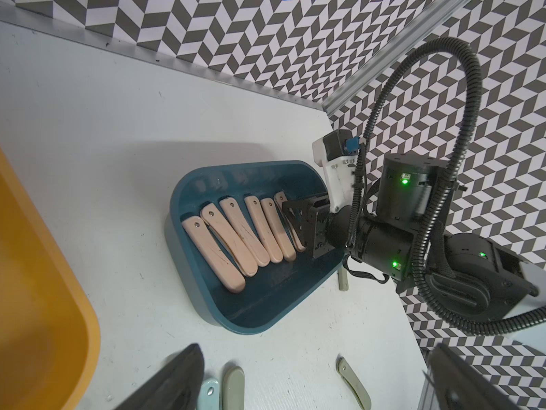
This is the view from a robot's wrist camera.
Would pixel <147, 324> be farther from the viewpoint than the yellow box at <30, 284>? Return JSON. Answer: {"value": true}
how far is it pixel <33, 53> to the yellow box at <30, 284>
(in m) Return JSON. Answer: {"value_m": 0.210}
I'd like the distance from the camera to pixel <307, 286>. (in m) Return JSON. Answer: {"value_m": 0.292}
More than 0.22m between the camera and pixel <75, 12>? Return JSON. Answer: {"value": true}
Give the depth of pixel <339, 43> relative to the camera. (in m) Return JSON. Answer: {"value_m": 0.464}
